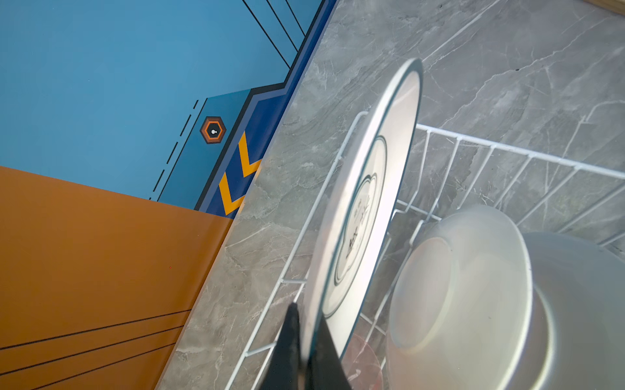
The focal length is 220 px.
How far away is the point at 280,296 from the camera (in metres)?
0.362

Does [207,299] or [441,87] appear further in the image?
[207,299]

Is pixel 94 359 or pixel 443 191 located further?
pixel 94 359

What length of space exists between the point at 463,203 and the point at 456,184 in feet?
0.081

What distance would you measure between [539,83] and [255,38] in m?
0.411

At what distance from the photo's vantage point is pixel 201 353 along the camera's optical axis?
0.405 metres

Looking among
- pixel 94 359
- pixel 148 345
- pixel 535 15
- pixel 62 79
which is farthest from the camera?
pixel 148 345

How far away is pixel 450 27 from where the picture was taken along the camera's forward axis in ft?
1.121

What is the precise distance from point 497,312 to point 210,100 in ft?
1.320

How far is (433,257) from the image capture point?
0.195 meters

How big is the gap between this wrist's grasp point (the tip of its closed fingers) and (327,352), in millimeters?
29

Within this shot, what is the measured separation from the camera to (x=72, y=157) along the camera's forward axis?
252 mm

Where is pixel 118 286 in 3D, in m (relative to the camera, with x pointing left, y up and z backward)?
(0.288, -0.138, -0.340)

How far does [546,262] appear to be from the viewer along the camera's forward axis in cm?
16.0

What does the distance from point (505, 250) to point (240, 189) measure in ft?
1.382

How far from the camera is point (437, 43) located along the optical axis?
0.345 m

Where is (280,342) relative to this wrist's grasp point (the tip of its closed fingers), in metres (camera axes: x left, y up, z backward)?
(0.007, 0.004, 0.022)

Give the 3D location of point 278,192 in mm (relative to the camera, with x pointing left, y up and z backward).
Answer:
(49, -3, -414)

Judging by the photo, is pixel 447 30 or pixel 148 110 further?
pixel 447 30

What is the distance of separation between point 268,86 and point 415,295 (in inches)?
15.98

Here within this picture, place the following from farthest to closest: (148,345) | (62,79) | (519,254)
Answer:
(148,345), (62,79), (519,254)

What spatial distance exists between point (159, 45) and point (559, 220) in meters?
0.505

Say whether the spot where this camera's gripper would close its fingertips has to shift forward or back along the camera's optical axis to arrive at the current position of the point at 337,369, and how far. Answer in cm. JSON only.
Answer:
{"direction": "back", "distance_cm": 3.3}

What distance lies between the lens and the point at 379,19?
0.406 metres

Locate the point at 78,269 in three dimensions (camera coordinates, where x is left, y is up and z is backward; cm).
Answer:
(30.3, -9.9, -29.3)

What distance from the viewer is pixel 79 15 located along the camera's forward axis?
0.726 ft

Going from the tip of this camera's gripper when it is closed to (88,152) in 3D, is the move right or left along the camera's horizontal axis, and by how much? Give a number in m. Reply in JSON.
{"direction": "left", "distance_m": 0.257}
